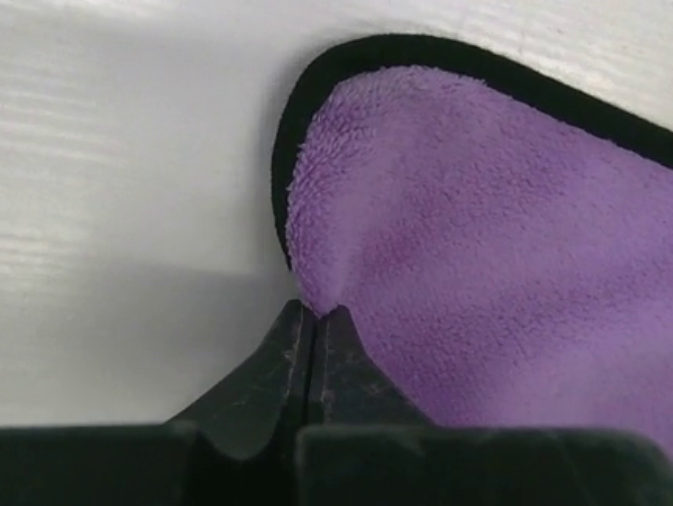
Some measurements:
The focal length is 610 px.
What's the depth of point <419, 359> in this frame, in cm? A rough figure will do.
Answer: 16
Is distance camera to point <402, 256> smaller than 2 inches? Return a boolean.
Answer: False
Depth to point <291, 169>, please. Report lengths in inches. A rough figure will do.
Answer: 6
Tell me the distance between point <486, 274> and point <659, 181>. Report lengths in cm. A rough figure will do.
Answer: 6
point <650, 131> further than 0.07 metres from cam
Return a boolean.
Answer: True
